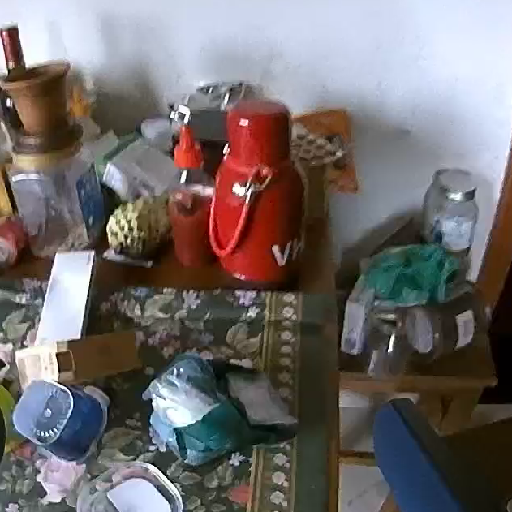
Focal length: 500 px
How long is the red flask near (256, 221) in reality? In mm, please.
About 192 millimetres
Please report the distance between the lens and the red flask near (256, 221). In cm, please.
About 48.8 centimetres
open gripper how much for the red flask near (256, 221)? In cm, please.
About 9.4 centimetres
